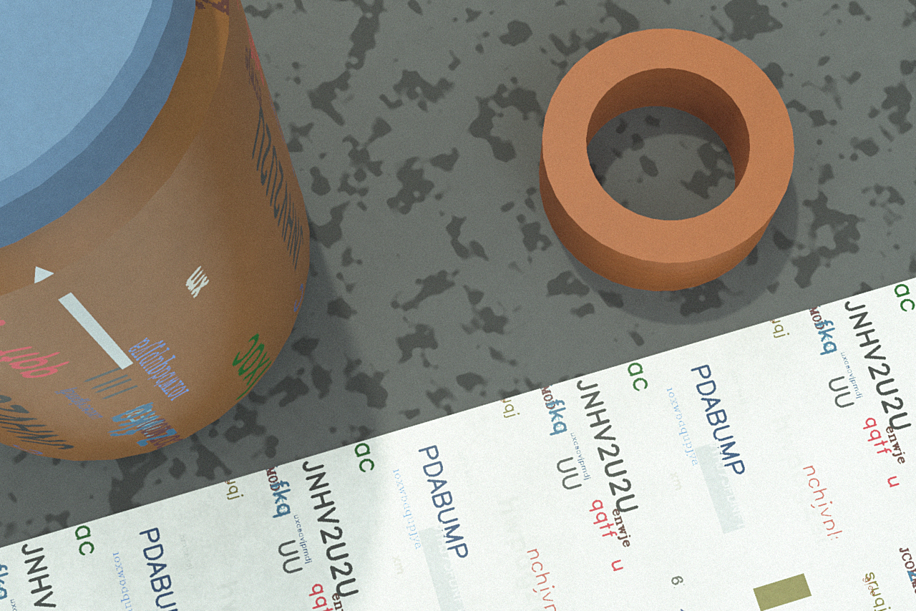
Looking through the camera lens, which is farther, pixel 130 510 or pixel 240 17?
pixel 130 510

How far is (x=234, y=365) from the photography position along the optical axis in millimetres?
290

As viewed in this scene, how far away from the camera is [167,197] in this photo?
0.21m

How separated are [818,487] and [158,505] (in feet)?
0.42

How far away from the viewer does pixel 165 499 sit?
0.31 meters

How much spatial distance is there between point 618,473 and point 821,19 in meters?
0.11

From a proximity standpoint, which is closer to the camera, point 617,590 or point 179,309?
point 179,309

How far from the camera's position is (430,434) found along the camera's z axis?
0.31m

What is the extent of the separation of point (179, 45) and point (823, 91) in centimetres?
17.1

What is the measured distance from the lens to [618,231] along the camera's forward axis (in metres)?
0.30

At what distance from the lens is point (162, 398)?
0.28 meters

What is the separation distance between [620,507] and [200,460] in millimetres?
83

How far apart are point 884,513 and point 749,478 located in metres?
0.03

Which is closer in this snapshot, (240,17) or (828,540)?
(240,17)

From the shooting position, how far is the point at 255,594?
30.5 cm

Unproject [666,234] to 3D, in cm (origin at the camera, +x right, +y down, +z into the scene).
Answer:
(4.0, -1.4, 30.4)

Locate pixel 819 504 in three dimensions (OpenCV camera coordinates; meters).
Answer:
(0.070, 0.039, 0.308)

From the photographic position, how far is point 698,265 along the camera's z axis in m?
0.31

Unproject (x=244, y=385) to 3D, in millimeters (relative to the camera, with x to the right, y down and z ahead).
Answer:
(-41, 15, 304)

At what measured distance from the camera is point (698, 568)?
305mm

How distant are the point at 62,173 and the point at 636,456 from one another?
0.498ft
